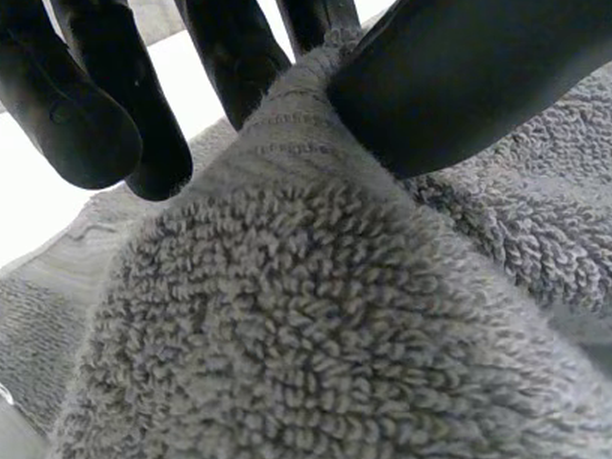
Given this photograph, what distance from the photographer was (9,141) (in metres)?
0.512

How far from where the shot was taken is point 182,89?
507mm

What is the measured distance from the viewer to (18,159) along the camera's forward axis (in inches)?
18.74

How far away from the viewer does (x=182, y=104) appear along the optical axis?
481 millimetres
